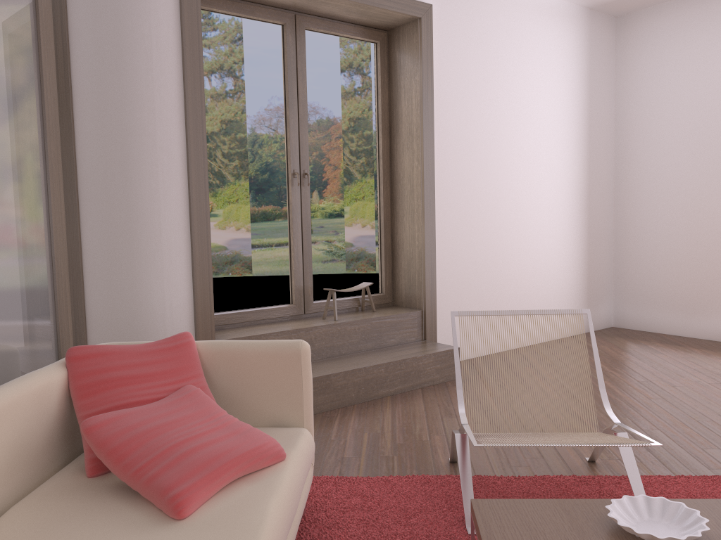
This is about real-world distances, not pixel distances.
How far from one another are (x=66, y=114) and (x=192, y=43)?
33.3 inches

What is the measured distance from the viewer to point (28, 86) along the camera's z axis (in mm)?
2403

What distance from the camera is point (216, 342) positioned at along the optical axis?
2.48 m

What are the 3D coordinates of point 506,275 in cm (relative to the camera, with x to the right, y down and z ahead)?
(131, 5, 561)

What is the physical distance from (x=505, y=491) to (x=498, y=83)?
148 inches

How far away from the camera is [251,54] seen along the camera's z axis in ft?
14.4

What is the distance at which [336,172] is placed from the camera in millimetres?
4882

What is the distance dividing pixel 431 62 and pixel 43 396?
12.7ft

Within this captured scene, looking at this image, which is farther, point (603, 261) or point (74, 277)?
point (603, 261)

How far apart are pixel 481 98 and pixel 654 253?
8.30 ft

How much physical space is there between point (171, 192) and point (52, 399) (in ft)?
6.21

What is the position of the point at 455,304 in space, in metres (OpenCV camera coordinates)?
(0.79, 0.29, 5.23)

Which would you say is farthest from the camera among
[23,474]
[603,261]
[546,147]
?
[603,261]

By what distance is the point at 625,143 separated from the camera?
6455 mm

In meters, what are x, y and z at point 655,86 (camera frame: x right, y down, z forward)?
(2.91, -1.81, 6.17)

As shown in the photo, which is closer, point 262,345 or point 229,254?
point 262,345

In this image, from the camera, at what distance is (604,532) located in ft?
5.42

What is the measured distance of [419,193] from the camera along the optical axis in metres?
4.96

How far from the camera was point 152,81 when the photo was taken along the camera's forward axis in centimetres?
363

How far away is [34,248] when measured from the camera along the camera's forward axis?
2418mm

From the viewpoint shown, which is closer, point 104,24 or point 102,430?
point 102,430

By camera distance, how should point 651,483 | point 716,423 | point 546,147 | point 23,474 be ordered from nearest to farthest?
1. point 23,474
2. point 651,483
3. point 716,423
4. point 546,147

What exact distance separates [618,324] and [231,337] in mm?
4446
